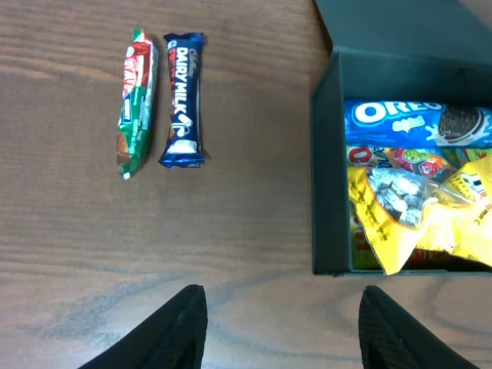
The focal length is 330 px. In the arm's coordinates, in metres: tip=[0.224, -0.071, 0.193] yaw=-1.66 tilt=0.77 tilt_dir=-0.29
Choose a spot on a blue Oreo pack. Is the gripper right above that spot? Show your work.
Blue Oreo pack: pixel (422, 122)
Going straight down, the gripper lands at: (233, 291)
Gap right in the image ≈ 0.164 m
Gap up in the image ≈ 0.152 m
Image right, in the arm's axes = (cos(yaw), sin(yaw)) = (cos(-1.66), sin(-1.66)) = (-0.089, -0.996)
Image up, in the arm's axes = (-sin(yaw), cos(yaw)) = (0.996, -0.089)
Move = gap right · image right + gap up · image up = 0.164 · (-0.089, -0.996) + 0.152 · (0.996, -0.089) = (0.137, -0.177) m
New position = tip + move = (0.224, -0.071) + (0.137, -0.177) = (0.361, -0.248) m
Length of the move = √(0.137² + (-0.177)²) = 0.224 m
Lined up (within 0.02 m)? 0.224 ≥ 0.02, so no
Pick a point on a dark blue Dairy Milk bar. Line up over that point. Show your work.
Dark blue Dairy Milk bar: pixel (182, 100)
Going straight down, the gripper lands at: (233, 291)
Gap right in the image ≈ -0.055 m
Gap up in the image ≈ 0.161 m
Image right, in the arm's axes = (cos(yaw), sin(yaw)) = (cos(-1.66), sin(-1.66)) = (-0.089, -0.996)
Image up, in the arm's axes = (-sin(yaw), cos(yaw)) = (0.996, -0.089)
Move = gap right · image right + gap up · image up = -0.055 · (-0.089, -0.996) + 0.161 · (0.996, -0.089) = (0.165, 0.040) m
New position = tip + move = (0.224, -0.071) + (0.165, 0.040) = (0.389, -0.031) m
Length of the move = √(0.165² + 0.040²) = 0.170 m
Lined up already (within 0.02 m)? 0.170 ≥ 0.02, so no
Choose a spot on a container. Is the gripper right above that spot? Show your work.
Container: pixel (325, 174)
Going straight down, the gripper lands at: (233, 291)
Gap right in the image ≈ 0.070 m
Gap up in the image ≈ 0.096 m
Image right, in the arm's axes = (cos(yaw), sin(yaw)) = (cos(-1.66), sin(-1.66)) = (-0.089, -0.996)
Image up, in the arm's axes = (-sin(yaw), cos(yaw)) = (0.996, -0.089)
Move = gap right · image right + gap up · image up = 0.070 · (-0.089, -0.996) + 0.096 · (0.996, -0.089) = (0.089, -0.078) m
New position = tip + move = (0.224, -0.071) + (0.089, -0.078) = (0.313, -0.149) m
Length of the move = √(0.089² + (-0.078)²) = 0.118 m
Lined up (within 0.02 m)? 0.118 ≥ 0.02, so no
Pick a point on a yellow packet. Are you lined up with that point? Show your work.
Yellow packet: pixel (483, 220)
Going straight down, the gripper lands at: (233, 291)
Gap right in the image ≈ 0.196 m
Gap up in the image ≈ 0.057 m
Image right, in the arm's axes = (cos(yaw), sin(yaw)) = (cos(-1.66), sin(-1.66)) = (-0.089, -0.996)
Image up, in the arm's axes = (-sin(yaw), cos(yaw)) = (0.996, -0.089)
Move = gap right · image right + gap up · image up = 0.196 · (-0.089, -0.996) + 0.057 · (0.996, -0.089) = (0.039, -0.200) m
New position = tip + move = (0.224, -0.071) + (0.039, -0.200) = (0.263, -0.271) m
Length of the move = √(0.039² + (-0.200)²) = 0.204 m
Lined up (within 0.02 m)? 0.204 ≥ 0.02, so no
